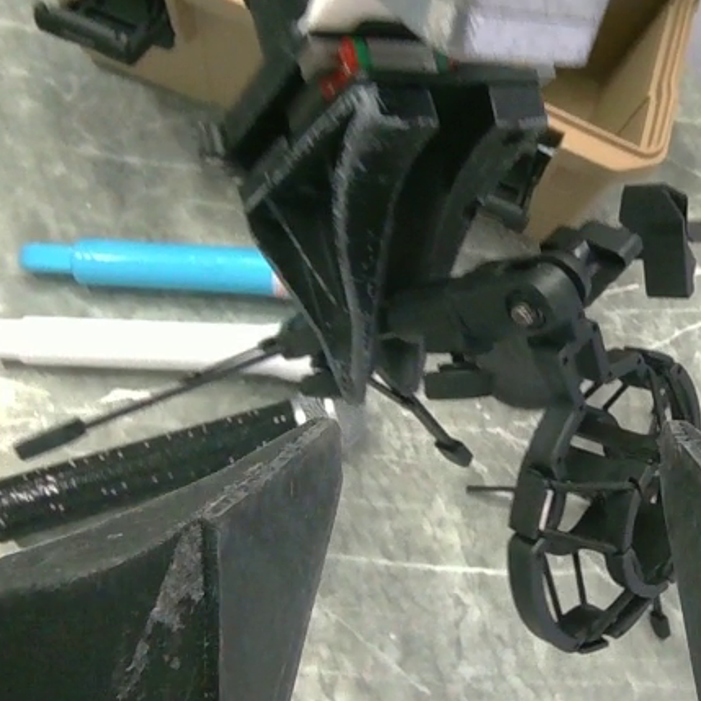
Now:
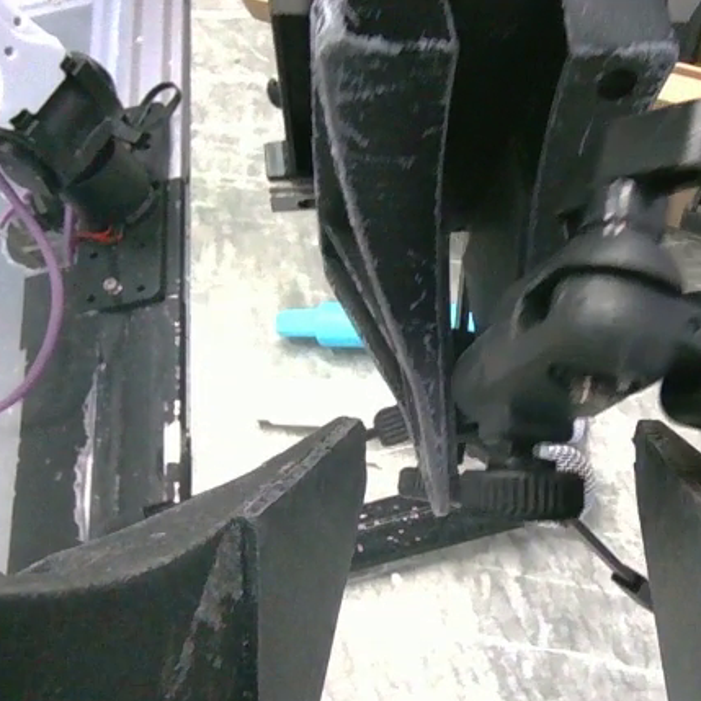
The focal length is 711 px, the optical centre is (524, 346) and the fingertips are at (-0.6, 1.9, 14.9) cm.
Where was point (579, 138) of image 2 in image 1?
[482, 166]
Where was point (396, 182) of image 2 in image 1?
[372, 191]
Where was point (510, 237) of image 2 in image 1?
[428, 220]
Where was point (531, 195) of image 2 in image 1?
[447, 195]
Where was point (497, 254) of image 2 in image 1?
[417, 230]
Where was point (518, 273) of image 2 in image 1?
[430, 243]
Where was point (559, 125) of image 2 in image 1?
[475, 159]
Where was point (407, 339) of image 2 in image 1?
[357, 288]
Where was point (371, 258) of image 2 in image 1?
[345, 237]
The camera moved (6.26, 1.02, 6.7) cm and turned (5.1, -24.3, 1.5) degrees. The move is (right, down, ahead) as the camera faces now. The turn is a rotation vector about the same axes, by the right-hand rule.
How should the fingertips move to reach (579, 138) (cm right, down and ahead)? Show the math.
In image 1: (482, 166)
Lens distortion: small
Corrected for the turn = (482, 166) rotated by (-5.1, 24.3, -1.5) degrees = (789, 220)
Shift in x = 789 − 579 = 210 px
Pixels from centre = 789 − 524 = 265 px
Depth = (focal length × move right − pixels from centre × move ahead) / shift = (711 × 6.26 − 265 × 6.7) / 210 = (4450.86 − 1775.5) / 210 = 2675.36 / 210 = 12.7 cm
Right of the camera = (x − centre x) × depth / focal length = (579 − 524) × 12.7 / 711 = 1.0 cm
Down from the camera = (y − centre y) × depth / focal length = (138 − 346) × 12.7 / 711 = -3.7 cm
From the fingertips = (right, down, depth) − fingertips = (1.0, -3.7, 12.7) − (-0.6, 1.9, 14.9) = (1.6, -5.6, -2.2) cm
Between the fingers? no
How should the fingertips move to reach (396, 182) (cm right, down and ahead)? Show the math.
In image 1: (372, 191)
Lens distortion: small
Corrected for the turn = (372, 191) rotated by (-5.1, 24.3, -1.5) degrees = (675, 257)
Shift in x = 675 − 396 = 279 px
Pixels from centre = 675 − 524 = 151 px
Depth = (focal length × move right − pixels from centre × move ahead) / shift = (711 × 6.26 − 151 × 6.7) / 279 = (4450.86 − 1011.7) / 279 = 3439.16 / 279 = 12.3 cm
Right of the camera = (x − centre x) × depth / focal length = (396 − 524) × 12.3 / 711 = -2.2 cm
Down from the camera = (y − centre y) × depth / focal length = (182 − 346) × 12.3 / 711 = -2.8 cm
From the fingertips = (right, down, depth) − fingertips = (-2.2, -2.8, 12.3) − (-0.6, 1.9, 14.9) = (-1.6, -4.7, -2.6) cm
Between the fingers? no
